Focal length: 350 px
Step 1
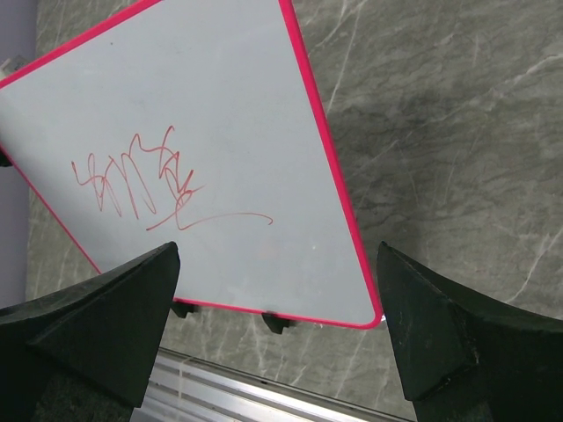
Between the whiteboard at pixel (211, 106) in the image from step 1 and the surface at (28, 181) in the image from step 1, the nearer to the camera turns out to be the whiteboard at pixel (211, 106) in the image from step 1.
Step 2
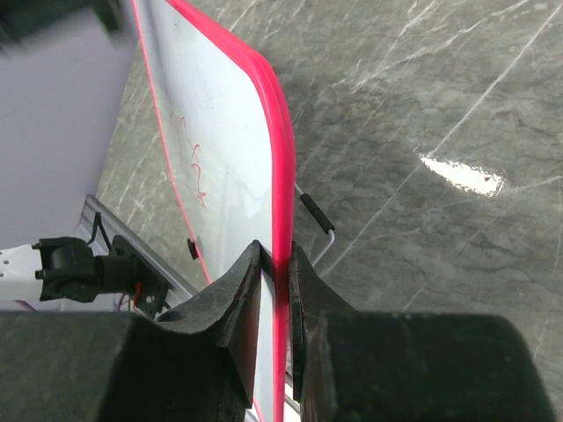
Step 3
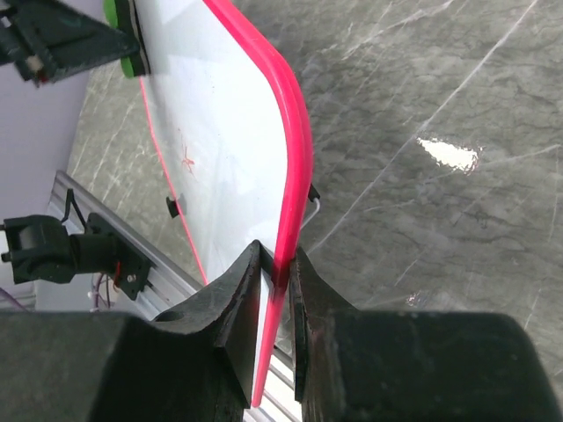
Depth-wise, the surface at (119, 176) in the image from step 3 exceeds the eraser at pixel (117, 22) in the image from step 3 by 26.7 centimetres.
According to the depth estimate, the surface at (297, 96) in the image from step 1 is 21.4 centimetres from the camera.
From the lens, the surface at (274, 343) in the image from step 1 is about 39.8 centimetres away.
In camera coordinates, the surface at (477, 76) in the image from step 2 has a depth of 28.4 centimetres.
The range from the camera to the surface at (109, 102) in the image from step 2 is 73.5 centimetres.
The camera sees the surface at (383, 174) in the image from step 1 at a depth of 34.1 centimetres.
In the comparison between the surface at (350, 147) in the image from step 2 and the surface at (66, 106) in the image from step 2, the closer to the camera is the surface at (350, 147) in the image from step 2.
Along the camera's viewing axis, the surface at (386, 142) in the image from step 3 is 31.2 centimetres out.
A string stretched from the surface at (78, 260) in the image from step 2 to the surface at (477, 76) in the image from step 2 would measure 53.6 centimetres.
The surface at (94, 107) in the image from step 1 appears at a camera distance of 29.7 centimetres.
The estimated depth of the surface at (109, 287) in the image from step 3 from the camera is 57.5 centimetres.
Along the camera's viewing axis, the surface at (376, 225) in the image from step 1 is 34.3 centimetres out.
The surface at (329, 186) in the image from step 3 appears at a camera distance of 34.4 centimetres.
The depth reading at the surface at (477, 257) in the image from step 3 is 26.3 centimetres.
